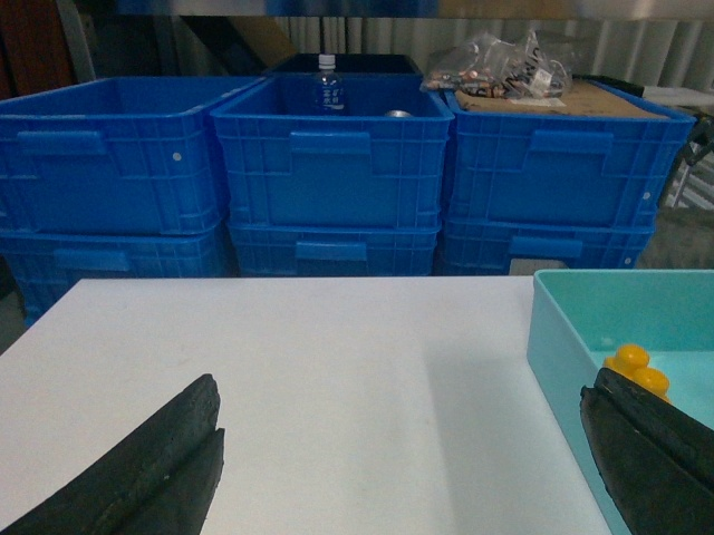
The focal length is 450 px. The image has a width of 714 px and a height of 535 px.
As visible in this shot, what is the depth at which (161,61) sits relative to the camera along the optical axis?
113.7cm

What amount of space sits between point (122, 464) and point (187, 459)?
13mm

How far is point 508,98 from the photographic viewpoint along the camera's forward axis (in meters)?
0.753

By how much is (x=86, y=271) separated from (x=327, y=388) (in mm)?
429

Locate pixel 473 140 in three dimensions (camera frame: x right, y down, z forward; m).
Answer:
(0.145, -0.188, 0.614)

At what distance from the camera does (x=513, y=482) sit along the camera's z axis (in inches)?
13.81

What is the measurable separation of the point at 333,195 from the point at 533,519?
0.444 m

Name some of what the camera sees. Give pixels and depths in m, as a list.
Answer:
- white table [336,357]: 0.482 m
- stacked blue crates [336,167]: 0.595 m

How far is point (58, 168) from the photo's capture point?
1.852 feet

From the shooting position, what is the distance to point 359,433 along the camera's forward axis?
393mm

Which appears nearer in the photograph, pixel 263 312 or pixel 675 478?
pixel 675 478

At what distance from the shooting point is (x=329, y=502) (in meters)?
0.336

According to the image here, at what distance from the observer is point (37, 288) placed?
2.175 ft

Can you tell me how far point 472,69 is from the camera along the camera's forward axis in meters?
0.759

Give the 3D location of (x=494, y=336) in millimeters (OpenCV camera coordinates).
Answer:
(144, 66, 512)

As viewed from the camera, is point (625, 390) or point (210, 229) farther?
point (210, 229)

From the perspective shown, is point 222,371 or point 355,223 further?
point 355,223

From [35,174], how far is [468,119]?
56.3 centimetres
